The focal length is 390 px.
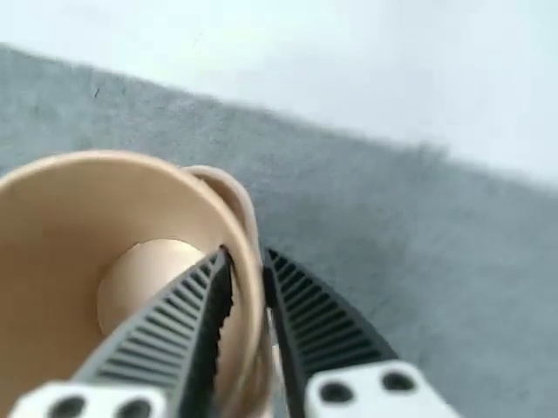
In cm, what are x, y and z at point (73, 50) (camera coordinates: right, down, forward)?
(-17.8, -14.0, 34.3)

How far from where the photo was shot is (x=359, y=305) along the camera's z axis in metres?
0.299

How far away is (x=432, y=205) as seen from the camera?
337 millimetres

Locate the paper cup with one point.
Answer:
[86, 252]

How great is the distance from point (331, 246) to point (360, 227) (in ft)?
0.101

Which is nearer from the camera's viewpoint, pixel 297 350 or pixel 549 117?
pixel 297 350

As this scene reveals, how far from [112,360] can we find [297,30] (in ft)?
1.013

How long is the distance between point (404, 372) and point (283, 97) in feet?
0.955

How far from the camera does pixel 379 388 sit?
0.243 feet

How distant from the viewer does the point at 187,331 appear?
94mm

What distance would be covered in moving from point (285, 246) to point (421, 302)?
0.373 feet

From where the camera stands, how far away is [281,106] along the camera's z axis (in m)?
0.339

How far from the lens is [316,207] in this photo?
32.7cm

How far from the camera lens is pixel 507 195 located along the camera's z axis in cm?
34.3

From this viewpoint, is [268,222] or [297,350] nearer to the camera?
[297,350]

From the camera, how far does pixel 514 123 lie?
31.0 centimetres

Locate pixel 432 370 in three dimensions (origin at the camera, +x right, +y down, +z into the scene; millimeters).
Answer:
(111, 115, 285)
